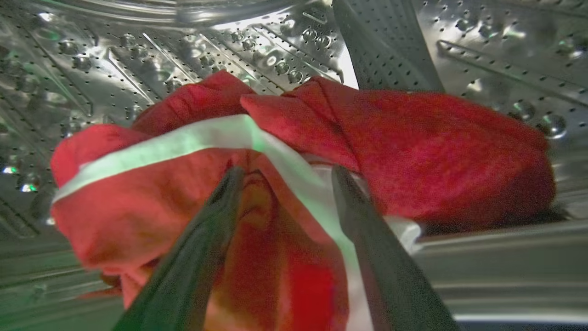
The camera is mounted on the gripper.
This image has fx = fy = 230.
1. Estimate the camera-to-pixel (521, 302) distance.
It's roughly 6.6 centimetres from the lens.
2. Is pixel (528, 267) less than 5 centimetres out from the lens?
no
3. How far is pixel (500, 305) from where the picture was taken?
That's 6.9 centimetres.
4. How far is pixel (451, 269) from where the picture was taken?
About 8.1 centimetres.
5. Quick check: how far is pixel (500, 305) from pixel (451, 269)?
roughly 1.6 centimetres
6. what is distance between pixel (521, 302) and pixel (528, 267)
Roughly 1.1 centimetres.
